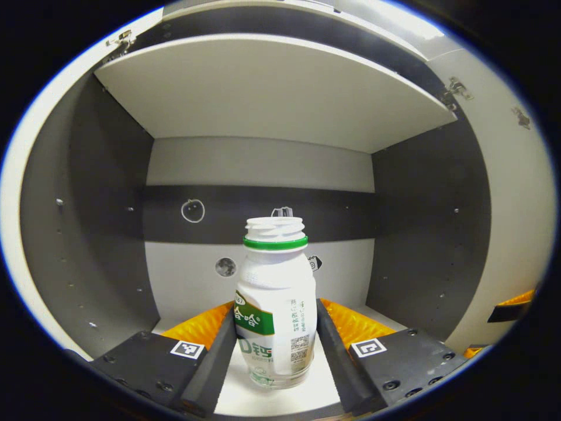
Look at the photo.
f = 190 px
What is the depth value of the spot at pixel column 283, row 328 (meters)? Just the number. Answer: 0.092
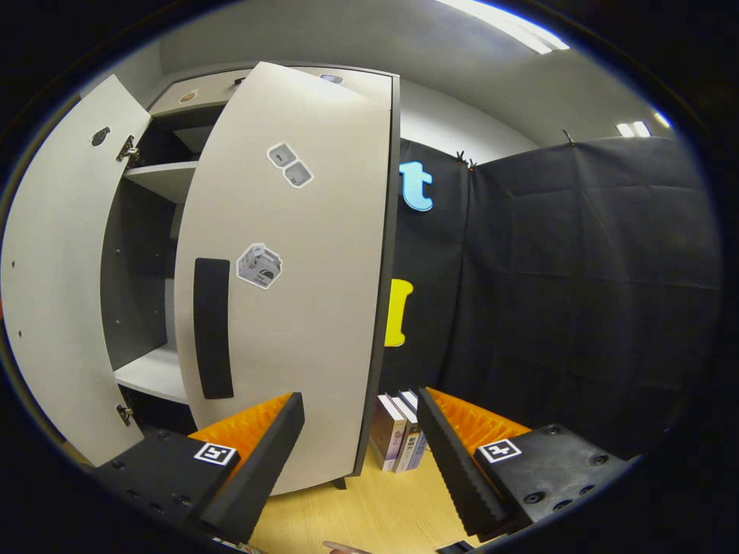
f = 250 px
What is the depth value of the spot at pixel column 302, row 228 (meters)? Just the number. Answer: 0.299
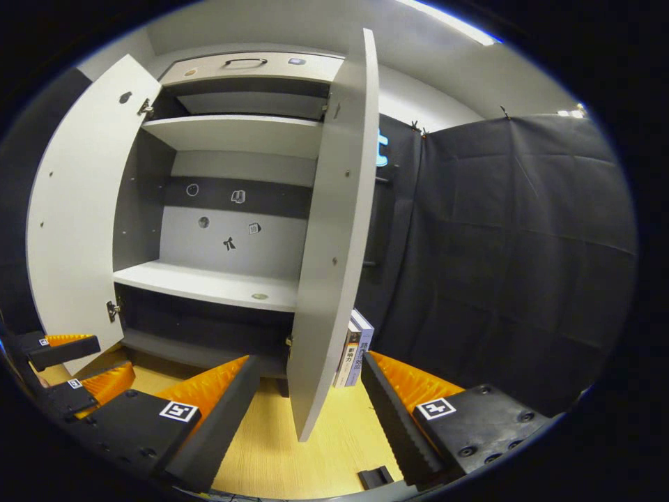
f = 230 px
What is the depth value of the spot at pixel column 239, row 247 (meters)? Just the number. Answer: 0.636
